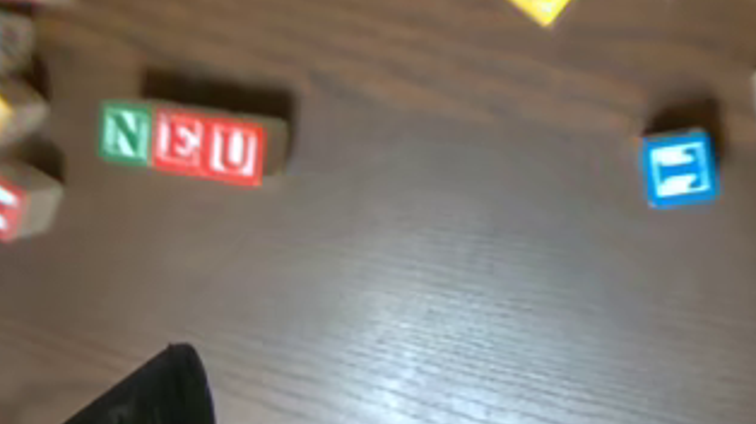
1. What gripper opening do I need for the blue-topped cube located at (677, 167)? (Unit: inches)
1.2
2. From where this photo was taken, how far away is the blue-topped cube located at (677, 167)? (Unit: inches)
13.9
